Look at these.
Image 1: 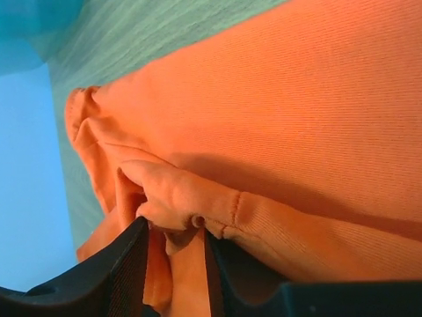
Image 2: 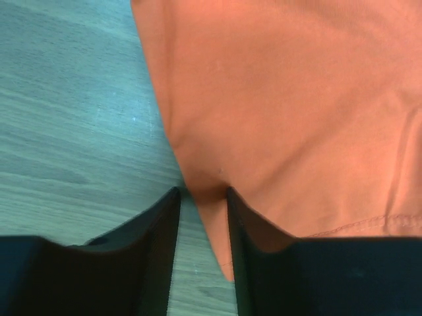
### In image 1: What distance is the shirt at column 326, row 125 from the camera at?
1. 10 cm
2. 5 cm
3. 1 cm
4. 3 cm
1. 10 cm

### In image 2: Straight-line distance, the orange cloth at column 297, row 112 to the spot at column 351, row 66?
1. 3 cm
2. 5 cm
1. 3 cm

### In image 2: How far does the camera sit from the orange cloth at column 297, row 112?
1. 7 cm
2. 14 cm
2. 14 cm

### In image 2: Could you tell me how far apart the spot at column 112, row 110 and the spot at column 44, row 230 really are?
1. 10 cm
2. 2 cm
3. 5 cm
1. 10 cm

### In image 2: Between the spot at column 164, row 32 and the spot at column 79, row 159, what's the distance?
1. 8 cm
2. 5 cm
1. 8 cm

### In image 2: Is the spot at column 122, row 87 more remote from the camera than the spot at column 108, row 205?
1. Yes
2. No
2. No

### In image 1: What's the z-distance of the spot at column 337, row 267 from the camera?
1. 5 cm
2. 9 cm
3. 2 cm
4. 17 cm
2. 9 cm

